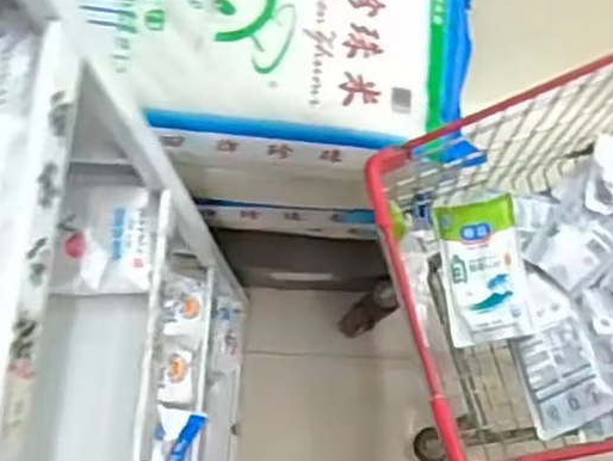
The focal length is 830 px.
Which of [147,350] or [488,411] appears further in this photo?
[488,411]

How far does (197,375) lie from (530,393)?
43.3cm

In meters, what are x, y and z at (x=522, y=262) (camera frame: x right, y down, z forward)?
(0.282, 0.041, 1.068)

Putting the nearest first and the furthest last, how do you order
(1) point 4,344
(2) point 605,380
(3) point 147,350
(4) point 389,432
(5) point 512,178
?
(1) point 4,344, (3) point 147,350, (2) point 605,380, (5) point 512,178, (4) point 389,432

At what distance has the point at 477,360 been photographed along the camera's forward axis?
1.07 m

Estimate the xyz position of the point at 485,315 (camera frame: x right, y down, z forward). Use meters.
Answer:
(0.231, 0.110, 1.060)

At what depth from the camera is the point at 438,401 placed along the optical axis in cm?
82.3

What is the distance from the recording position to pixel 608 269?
1.04m

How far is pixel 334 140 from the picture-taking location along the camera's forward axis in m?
1.00

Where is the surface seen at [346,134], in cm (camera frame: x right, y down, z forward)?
(4.8, -11.6, 100.2)

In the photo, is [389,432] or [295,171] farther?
[389,432]

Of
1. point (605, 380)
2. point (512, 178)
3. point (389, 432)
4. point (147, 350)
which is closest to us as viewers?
point (147, 350)

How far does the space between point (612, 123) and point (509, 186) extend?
0.16 m

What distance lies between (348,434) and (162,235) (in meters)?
0.74

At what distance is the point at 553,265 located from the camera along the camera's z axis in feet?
3.47

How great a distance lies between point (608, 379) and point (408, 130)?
38.8 cm

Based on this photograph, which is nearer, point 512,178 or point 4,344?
point 4,344

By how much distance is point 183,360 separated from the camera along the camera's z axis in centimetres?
111.0

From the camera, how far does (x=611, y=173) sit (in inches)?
41.91

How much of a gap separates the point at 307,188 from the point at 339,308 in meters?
0.43

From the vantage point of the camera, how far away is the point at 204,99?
100.7cm

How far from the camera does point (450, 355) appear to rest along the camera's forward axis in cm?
107.6

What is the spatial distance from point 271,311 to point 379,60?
589mm
